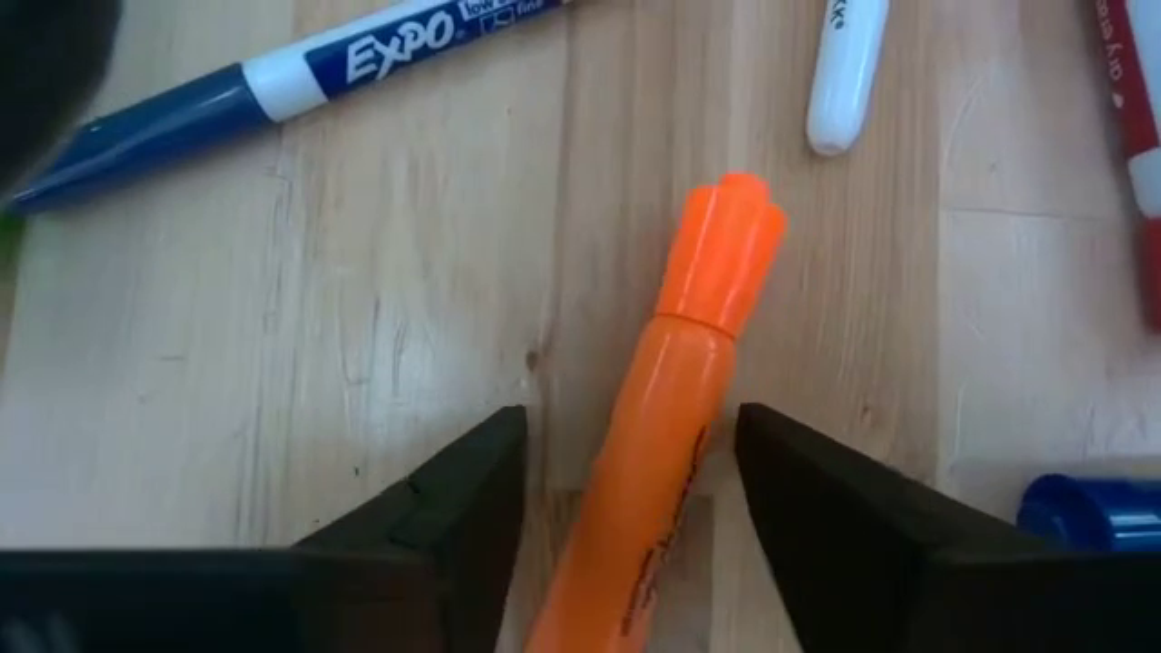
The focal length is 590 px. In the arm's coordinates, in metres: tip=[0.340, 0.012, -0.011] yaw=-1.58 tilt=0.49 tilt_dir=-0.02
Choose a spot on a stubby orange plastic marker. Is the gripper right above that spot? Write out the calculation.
Stubby orange plastic marker: at (661, 432)
Where the gripper would land: (638, 434)
Gap right in the picture ≈ 0.001 m
Gap up in the picture ≈ 0.001 m
Picture right, in the arm's axes = (cos(yaw), sin(yaw)) = (cos(-1.58), sin(-1.58)) = (-0.009, -1.000)
Picture up, in the arm's axes = (-sin(yaw), cos(yaw)) = (1.000, -0.009)
Move = gap right · picture right + gap up · picture up = 0.001 · (-0.009, -1.000) + 0.001 · (1.000, -0.009) = (0.001, -0.001) m
New position = tip + move = (0.340, 0.012) + (0.001, -0.001) = (0.341, 0.011) m
Distance to move = √(0.001² + (-0.001)²) = 0.001 m
Lined up (within 0.02 m)? 0.001 < 0.02, so yes
